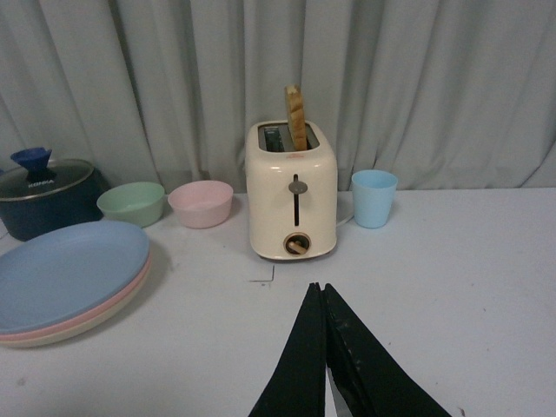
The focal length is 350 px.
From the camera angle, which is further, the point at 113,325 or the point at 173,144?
the point at 173,144

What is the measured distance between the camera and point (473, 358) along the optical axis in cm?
37.7

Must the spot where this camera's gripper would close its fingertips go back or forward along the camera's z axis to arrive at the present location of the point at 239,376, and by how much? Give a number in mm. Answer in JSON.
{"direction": "forward", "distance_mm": 260}

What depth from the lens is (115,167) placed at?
2.240 ft

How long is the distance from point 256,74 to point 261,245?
0.287 m

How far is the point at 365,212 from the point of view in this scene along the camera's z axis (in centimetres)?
58.3

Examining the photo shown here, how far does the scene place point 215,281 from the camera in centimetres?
48.7

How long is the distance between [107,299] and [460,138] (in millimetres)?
633

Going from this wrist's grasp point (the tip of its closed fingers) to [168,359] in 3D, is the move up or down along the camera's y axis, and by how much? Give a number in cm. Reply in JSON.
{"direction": "down", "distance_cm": 14.1}

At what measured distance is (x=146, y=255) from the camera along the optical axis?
473 millimetres

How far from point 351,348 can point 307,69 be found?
1.851 ft

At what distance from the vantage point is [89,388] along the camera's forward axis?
1.173ft

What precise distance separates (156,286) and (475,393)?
0.403 meters

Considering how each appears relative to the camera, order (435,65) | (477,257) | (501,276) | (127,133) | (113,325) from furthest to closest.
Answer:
(127,133)
(435,65)
(477,257)
(501,276)
(113,325)

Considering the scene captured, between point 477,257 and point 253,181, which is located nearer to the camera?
point 253,181

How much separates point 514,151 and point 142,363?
72.4 cm

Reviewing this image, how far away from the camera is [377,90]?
22.90 inches

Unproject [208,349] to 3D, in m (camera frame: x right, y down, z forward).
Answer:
(-0.080, 0.155, 0.391)

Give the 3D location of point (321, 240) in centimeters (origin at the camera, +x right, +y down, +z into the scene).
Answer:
(6.2, 4.0, 49.9)

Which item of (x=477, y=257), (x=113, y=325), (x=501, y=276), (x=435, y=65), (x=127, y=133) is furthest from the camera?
(x=127, y=133)

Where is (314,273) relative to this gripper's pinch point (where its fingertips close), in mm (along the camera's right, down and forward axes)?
(44, 65, 399)

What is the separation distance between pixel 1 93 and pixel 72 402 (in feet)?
1.800

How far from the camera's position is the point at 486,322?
0.419 meters

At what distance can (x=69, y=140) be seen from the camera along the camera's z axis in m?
0.653

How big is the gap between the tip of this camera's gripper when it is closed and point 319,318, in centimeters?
1.9

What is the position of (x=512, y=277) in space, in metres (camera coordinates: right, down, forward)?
(0.331, 0.092, 0.485)

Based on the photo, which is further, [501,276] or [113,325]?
[501,276]
